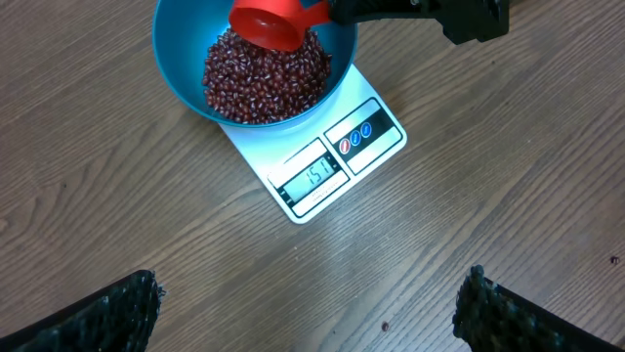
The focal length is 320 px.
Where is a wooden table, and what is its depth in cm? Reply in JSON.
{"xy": [384, 326], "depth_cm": 32.8}
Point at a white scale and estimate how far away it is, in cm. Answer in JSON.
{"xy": [322, 171], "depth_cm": 33.1}
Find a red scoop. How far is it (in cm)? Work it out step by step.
Position in the image: (268, 25)
Endpoints: (230, 25), (312, 25)
Size in the image = 312 - 230 = 82 px
True size ≈ 6.8 cm
Distance = focal length · true size / size in the image = 320 · 6.8 / 82 = 26.5 cm
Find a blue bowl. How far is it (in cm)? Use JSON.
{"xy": [180, 68], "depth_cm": 28.1}
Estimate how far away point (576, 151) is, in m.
0.357
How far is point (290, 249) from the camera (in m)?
0.336
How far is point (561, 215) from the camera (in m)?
0.347
